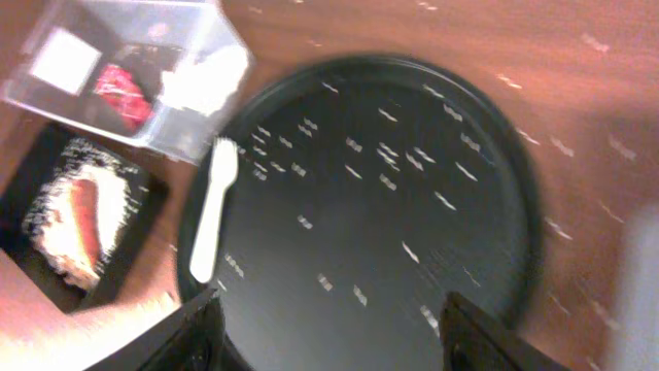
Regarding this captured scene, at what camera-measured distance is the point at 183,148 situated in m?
0.392

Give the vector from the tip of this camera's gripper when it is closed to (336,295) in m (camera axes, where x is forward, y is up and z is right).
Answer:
(0.218, -0.069, 0.009)

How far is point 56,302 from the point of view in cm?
39.1

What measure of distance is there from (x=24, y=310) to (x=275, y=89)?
0.461 meters

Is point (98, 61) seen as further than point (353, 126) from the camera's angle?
Yes

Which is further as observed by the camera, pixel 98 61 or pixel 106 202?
pixel 98 61

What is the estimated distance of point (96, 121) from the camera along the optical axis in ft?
1.740

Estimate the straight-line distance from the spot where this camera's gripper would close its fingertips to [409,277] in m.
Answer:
0.219

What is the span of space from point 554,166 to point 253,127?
1.029 ft

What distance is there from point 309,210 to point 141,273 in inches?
9.08

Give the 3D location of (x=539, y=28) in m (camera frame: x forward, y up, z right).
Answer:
(0.328, 0.155, 0.211)

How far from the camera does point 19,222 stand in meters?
0.518

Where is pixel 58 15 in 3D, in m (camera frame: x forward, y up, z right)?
(0.502, 0.256, -0.407)

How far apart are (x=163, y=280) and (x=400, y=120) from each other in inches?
12.82

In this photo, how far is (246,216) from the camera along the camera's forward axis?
0.372m

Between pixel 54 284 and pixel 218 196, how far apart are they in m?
0.254

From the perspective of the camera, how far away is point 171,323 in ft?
0.231

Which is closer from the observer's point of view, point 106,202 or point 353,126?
point 353,126

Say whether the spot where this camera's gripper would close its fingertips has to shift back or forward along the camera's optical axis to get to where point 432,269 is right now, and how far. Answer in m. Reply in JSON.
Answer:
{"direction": "forward", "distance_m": 0.195}

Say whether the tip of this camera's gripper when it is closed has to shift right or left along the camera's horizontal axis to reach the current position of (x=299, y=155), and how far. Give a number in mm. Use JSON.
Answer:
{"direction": "left", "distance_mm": 30}

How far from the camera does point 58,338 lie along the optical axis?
0.421m

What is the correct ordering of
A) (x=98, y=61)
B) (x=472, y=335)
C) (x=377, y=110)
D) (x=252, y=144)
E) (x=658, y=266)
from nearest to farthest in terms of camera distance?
(x=472, y=335), (x=658, y=266), (x=377, y=110), (x=252, y=144), (x=98, y=61)

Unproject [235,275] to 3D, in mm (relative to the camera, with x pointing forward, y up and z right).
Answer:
(356, -97, -97)

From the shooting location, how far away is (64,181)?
0.510m

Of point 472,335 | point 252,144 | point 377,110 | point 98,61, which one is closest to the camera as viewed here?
point 472,335

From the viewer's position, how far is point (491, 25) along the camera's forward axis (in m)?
0.346

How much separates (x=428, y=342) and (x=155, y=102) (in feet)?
1.552
